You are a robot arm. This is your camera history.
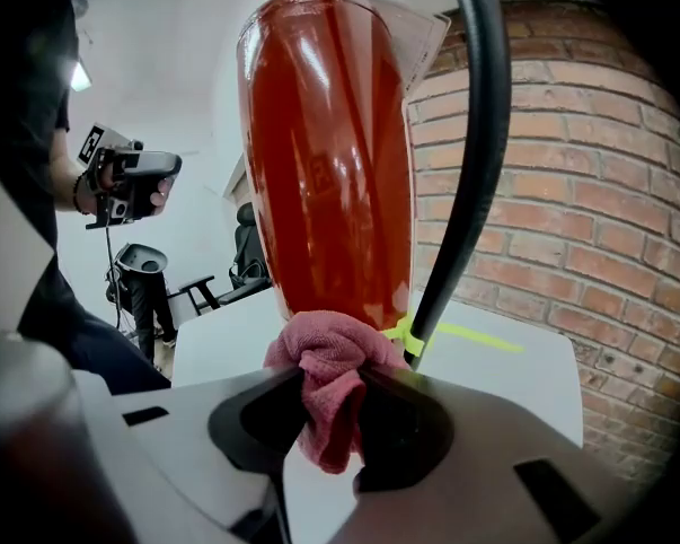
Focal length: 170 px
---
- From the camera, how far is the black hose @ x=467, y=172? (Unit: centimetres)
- 4.8 centimeters
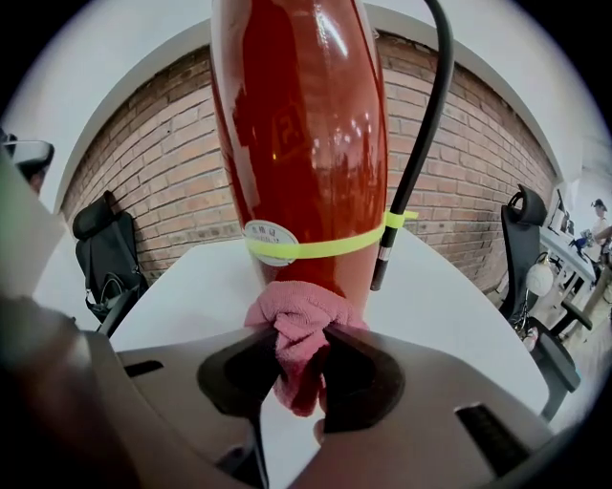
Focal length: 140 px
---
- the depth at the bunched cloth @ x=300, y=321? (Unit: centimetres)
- 9.0 centimeters
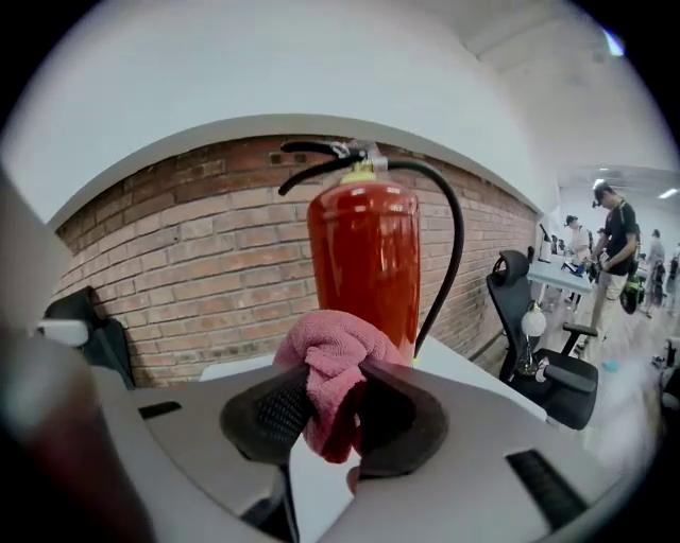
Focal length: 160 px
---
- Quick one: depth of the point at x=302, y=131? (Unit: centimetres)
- 35.6 centimeters
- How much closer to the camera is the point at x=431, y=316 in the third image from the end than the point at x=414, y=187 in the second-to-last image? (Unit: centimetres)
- 32.4 centimeters
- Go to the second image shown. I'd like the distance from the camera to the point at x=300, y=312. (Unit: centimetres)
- 9.2 centimeters
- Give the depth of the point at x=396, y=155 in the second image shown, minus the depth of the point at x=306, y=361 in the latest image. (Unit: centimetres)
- 27.0 centimeters
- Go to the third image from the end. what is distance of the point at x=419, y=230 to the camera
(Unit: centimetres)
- 40.6 centimeters
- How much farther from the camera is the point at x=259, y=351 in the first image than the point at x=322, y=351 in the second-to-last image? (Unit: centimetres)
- 22.0 centimeters
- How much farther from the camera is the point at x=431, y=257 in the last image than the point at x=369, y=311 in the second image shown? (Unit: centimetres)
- 45.3 centimeters
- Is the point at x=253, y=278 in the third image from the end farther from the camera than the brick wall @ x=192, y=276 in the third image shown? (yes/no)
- yes
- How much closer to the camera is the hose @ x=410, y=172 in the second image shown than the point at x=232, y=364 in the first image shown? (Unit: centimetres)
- 17.3 centimeters
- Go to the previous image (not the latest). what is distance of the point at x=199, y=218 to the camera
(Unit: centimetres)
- 46.0 centimeters
